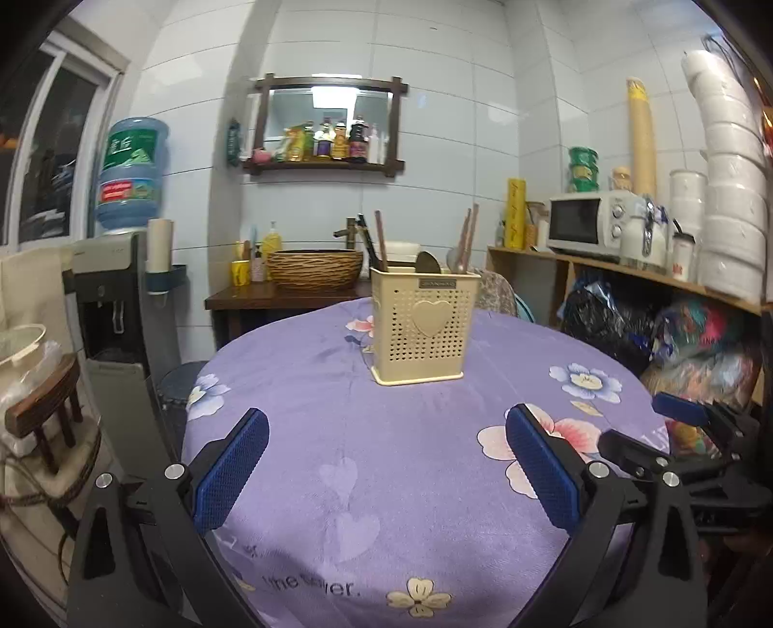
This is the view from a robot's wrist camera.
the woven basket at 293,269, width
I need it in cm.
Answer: roughly 13.8 centimeters
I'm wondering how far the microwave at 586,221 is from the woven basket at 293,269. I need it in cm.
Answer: roughly 110.8 centimeters
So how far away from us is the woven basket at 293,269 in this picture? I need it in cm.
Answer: roughly 97.1 centimeters
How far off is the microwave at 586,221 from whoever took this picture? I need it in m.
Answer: roughly 0.907 meters
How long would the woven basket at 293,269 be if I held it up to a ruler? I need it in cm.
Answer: roughly 33.6 centimeters
